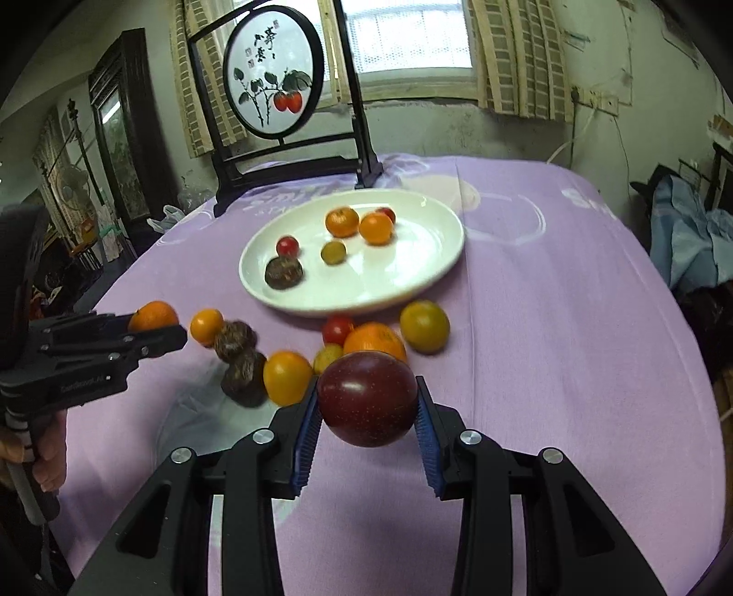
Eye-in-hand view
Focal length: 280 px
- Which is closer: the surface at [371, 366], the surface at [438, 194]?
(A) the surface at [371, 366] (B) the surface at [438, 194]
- A
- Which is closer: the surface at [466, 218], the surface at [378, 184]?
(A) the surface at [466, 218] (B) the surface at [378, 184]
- A
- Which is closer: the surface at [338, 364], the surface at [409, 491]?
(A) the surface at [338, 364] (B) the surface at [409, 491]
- A
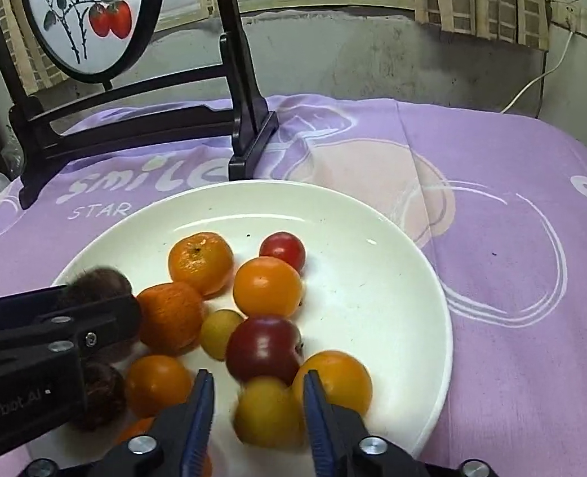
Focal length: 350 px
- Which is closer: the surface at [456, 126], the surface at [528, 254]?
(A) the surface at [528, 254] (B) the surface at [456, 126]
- A
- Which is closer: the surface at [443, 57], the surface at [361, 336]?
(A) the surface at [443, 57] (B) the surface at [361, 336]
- B
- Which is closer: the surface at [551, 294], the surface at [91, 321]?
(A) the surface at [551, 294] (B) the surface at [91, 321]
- B
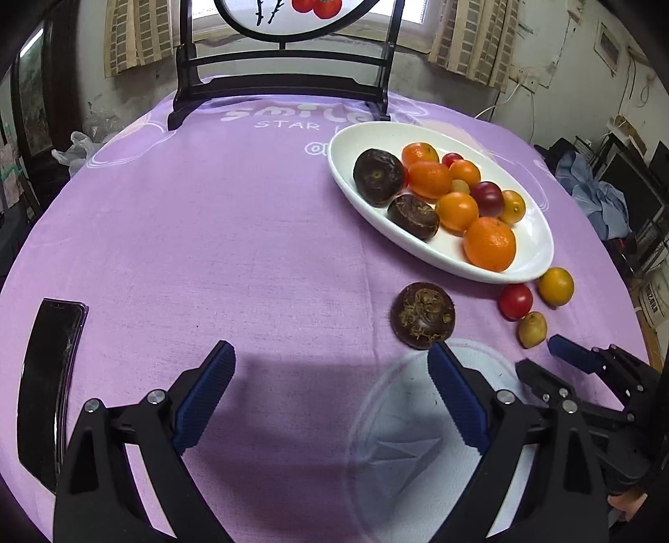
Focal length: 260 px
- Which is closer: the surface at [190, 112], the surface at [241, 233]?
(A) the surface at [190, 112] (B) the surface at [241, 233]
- B
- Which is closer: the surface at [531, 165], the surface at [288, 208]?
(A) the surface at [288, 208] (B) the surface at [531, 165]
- A
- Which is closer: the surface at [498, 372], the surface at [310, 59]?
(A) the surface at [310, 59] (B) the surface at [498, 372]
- B
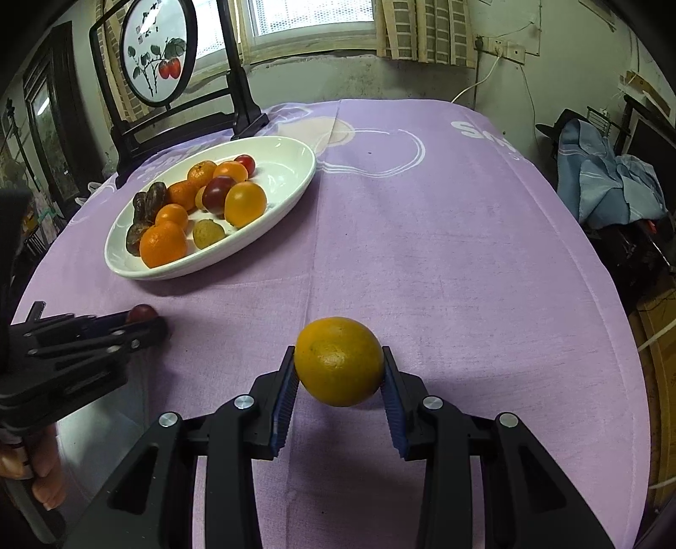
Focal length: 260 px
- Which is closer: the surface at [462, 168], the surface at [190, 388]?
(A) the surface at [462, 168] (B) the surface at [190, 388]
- B
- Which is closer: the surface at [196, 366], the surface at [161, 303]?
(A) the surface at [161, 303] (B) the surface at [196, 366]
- B
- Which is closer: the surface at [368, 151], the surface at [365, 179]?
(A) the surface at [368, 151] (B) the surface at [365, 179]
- B
